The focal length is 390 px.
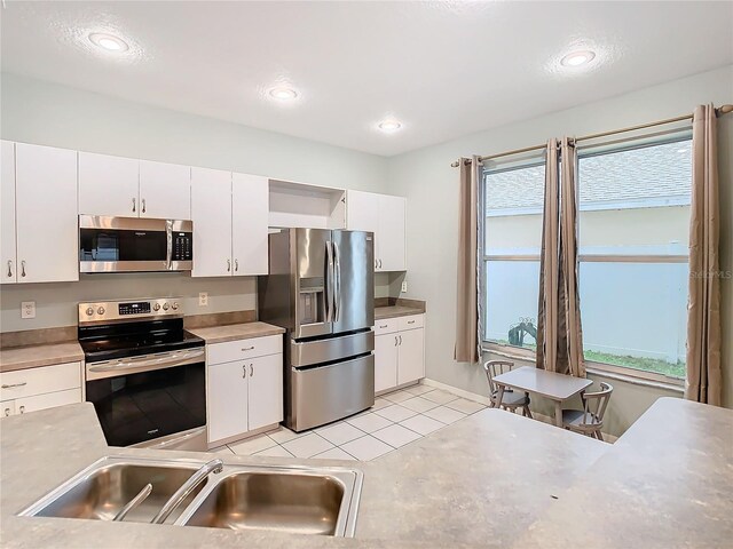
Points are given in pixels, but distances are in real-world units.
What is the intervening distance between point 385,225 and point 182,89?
2.44 metres

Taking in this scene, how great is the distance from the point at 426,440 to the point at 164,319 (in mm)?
2710

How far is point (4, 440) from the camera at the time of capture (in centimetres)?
127

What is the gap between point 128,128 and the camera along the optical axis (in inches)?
124

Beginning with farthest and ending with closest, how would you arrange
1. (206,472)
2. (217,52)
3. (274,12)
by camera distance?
(217,52), (274,12), (206,472)

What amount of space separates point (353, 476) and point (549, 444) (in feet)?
2.38

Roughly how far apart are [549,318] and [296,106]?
282cm

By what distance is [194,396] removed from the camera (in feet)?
9.73

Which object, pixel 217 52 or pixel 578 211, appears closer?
pixel 217 52

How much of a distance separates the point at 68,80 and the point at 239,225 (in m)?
1.55

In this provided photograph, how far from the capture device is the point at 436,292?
4.51 metres

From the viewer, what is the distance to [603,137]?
3.16 m

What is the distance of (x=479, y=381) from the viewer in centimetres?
414

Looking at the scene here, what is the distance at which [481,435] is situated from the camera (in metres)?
1.45

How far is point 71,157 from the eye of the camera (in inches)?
106

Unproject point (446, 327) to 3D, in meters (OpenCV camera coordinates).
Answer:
(0.90, 0.61, 4.43)

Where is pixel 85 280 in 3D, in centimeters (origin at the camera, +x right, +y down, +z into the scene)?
(-215, 5, 298)

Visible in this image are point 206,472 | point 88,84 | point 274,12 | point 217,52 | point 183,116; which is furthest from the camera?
point 183,116

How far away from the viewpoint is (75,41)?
230 centimetres

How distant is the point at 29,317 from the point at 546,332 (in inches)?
159

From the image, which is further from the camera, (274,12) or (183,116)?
(183,116)

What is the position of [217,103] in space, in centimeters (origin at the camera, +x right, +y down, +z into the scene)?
(-123, -141, 321)
